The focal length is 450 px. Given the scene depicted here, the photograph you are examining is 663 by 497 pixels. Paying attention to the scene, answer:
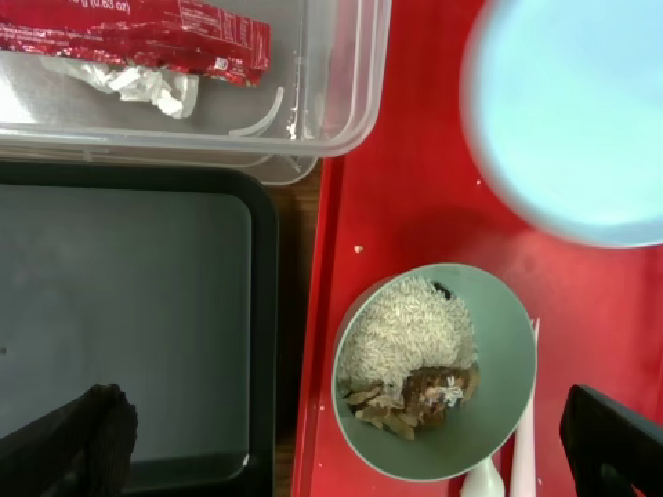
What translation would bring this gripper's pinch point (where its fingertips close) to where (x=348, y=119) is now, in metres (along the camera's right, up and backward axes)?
(0.003, 0.080, -0.063)

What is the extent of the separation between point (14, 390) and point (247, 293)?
0.123 metres

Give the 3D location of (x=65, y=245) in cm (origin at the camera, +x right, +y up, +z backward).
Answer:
(-13.2, 0.2, -22.7)

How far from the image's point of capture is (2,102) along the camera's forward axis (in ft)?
0.704

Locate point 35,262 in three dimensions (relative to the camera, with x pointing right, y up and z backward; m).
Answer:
(-0.145, -0.007, -0.224)

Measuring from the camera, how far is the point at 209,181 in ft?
0.731

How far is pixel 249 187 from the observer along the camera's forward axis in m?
0.220

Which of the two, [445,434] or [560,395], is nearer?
[445,434]

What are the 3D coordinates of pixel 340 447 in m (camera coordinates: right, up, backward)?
(0.006, -0.122, -0.273)

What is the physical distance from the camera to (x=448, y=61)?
0.267 m

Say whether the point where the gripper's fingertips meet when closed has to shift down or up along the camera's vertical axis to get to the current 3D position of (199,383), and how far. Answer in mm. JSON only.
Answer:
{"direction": "down", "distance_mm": 40}

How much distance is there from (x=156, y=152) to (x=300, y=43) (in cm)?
10.3

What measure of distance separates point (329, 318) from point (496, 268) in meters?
0.115

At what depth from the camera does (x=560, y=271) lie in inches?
11.88

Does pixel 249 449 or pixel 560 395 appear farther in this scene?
pixel 560 395

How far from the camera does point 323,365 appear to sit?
10.37 inches

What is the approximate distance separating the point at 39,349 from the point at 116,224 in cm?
7.3

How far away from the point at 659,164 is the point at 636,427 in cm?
24.7

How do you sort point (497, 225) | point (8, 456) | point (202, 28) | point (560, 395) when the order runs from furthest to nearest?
point (560, 395) > point (497, 225) > point (202, 28) > point (8, 456)

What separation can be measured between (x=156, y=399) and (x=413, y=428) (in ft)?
0.481

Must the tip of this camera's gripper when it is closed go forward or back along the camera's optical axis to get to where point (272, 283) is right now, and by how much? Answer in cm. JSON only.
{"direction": "forward", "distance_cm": 12.8}

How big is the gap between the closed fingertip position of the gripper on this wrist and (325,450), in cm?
19.8

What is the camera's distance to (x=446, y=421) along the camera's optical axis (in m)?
0.270

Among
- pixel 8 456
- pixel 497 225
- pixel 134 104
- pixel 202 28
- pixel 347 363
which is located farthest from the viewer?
pixel 497 225

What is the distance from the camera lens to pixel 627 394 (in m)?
0.326

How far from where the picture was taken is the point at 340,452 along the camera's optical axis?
27.4 cm

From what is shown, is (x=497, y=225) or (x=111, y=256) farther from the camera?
(x=497, y=225)
